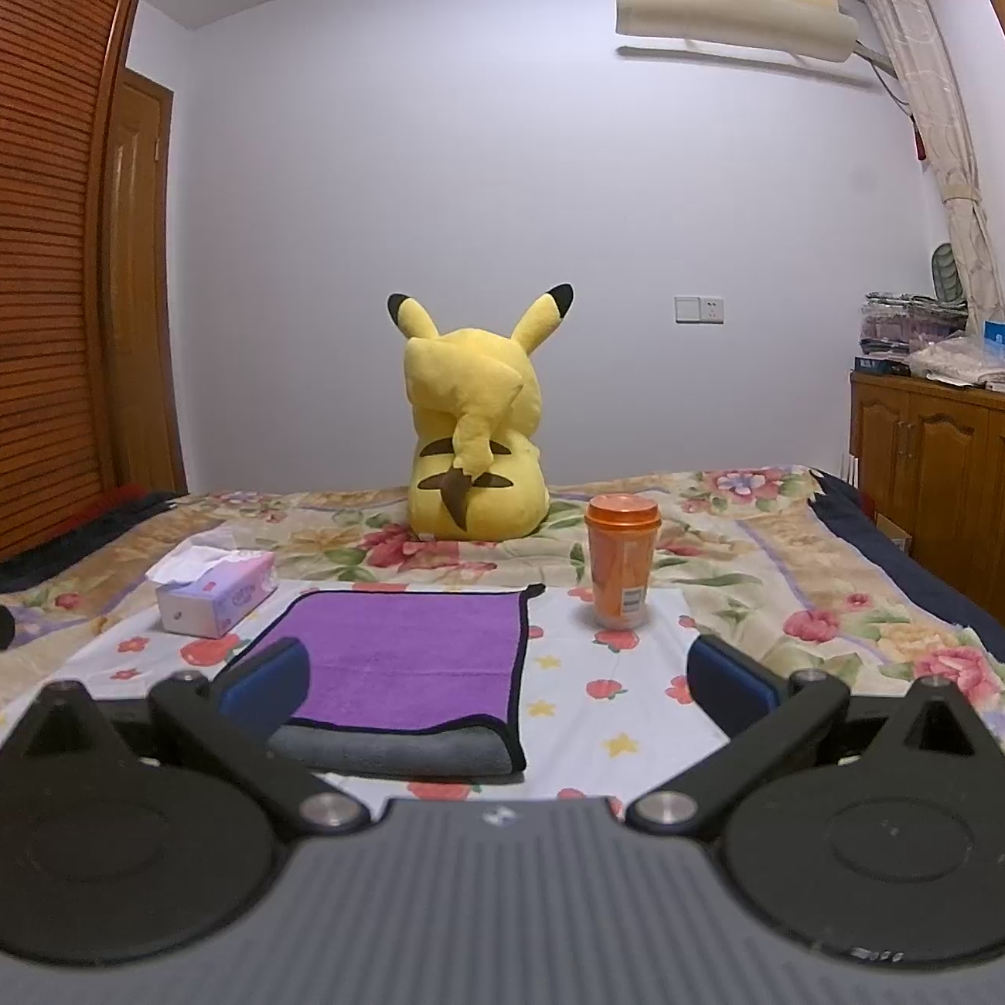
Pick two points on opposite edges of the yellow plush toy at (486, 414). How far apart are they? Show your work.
Actual span ≈ 36.0 cm
Edges: (482, 330), (494, 540)
Span in pixels = √((494 − 482)² + (540 − 330)²) = 210 px
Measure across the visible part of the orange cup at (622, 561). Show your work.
Actual span ≈ 6.5 cm
Edges: (591, 561), (652, 561)
Span in pixels = 652 − 591 = 61 px
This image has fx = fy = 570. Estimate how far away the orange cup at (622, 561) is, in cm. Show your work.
Depth = focal length × actual span / span in pixels = 570 × 6.5 / 61 = 60.7 cm
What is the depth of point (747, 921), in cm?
3.7
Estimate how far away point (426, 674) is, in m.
0.53
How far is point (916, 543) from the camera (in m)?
1.41
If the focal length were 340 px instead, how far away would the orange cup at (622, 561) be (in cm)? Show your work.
Depth = focal length × actual span / span in pixels = 340 × 6.5 / 61 = 36.2 cm
